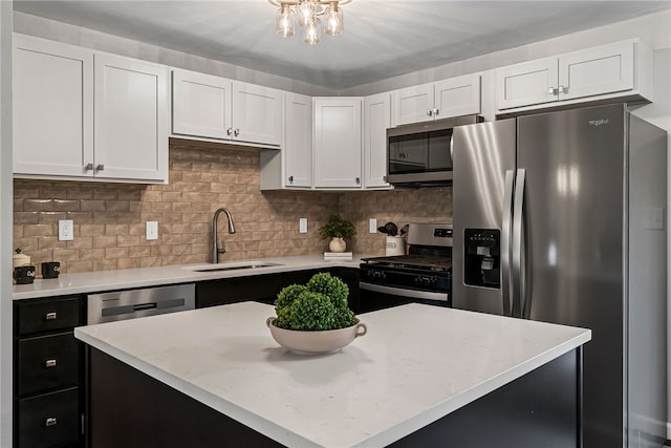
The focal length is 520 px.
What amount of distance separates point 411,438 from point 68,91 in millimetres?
2653

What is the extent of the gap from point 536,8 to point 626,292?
1.61m

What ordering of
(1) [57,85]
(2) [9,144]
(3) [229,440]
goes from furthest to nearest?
(1) [57,85] → (3) [229,440] → (2) [9,144]

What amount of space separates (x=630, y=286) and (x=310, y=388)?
1930mm

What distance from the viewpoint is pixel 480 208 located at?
281 cm

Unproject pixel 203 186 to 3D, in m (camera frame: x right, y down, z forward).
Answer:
(-0.96, -0.28, 3.77)

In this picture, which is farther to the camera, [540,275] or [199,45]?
[199,45]

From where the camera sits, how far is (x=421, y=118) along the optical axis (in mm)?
3658

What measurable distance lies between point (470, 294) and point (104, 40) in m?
2.74

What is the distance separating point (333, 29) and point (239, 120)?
1363mm

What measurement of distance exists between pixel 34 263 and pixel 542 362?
2779 millimetres

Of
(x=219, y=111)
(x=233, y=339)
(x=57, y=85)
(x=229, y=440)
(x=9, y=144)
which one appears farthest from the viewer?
(x=219, y=111)

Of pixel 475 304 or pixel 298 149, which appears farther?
pixel 298 149

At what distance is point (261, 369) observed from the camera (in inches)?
46.6

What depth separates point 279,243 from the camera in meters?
4.29

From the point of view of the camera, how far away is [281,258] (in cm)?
419

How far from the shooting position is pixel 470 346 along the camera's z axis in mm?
1398

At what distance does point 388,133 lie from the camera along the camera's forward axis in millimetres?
3779

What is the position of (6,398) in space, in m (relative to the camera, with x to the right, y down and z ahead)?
(-0.26, 0.14, 0.40)

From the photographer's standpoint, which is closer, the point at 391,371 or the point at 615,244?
the point at 391,371

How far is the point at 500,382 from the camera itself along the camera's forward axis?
115 cm

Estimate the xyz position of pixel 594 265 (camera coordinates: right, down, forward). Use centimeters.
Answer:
(120, 19, 238)

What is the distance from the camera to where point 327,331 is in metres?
1.22
